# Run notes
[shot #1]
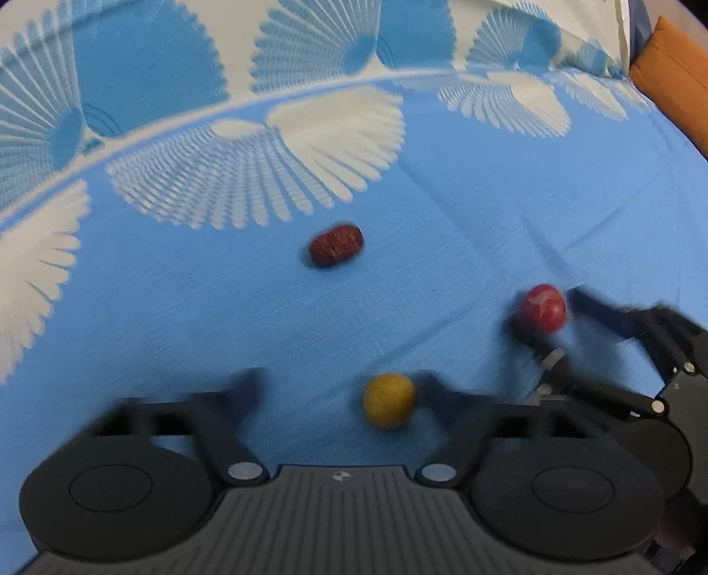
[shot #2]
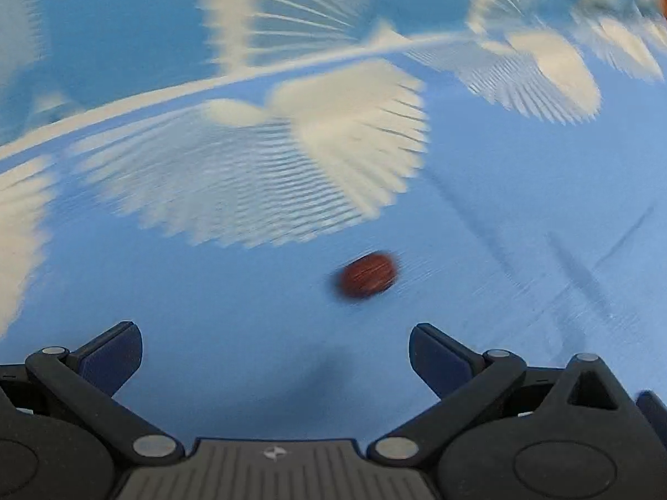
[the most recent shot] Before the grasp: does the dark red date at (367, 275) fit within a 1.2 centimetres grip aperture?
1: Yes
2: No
2

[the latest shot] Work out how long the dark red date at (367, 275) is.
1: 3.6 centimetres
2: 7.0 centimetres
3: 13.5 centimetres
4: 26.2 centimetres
1

